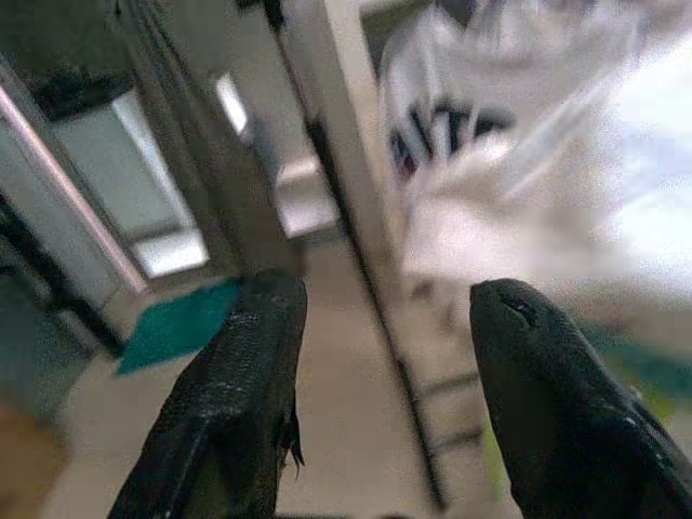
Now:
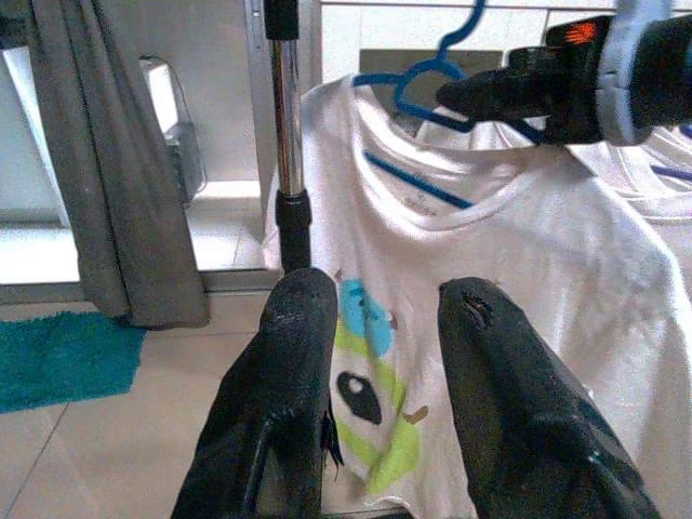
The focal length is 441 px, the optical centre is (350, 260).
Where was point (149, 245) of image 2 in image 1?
[247, 219]
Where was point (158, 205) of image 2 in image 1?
[246, 186]
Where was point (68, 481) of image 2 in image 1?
hidden
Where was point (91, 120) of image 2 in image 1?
[186, 134]
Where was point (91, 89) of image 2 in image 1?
[181, 110]
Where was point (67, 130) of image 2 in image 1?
[172, 145]
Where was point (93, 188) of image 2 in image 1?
[198, 185]
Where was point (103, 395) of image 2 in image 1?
hidden
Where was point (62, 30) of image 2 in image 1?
[154, 75]
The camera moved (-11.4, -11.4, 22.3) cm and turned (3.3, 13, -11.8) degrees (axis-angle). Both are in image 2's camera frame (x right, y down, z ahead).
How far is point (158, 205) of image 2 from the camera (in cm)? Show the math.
In image 1: (246, 186)
Lens distortion: small
Without the rotation = (246, 186) rotated by (-3.3, -13, 11.8) degrees = (151, 175)
Shift in y = 175 - 205 = -30 px
Pixels from centre = 175 - 260 = -85 px
Depth = (focal length * move down - pixels from centre * move ahead) / shift = (441 * (-11.4) - (-85) * 22.3) / (-30) = (-5027.4 - (-1895.5)) / (-30) = -3131.9 / (-30) = 104.4 cm
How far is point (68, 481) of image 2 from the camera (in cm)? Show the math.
In image 1: hidden, so can't triangulate
Estimated depth ~ 91.1 cm
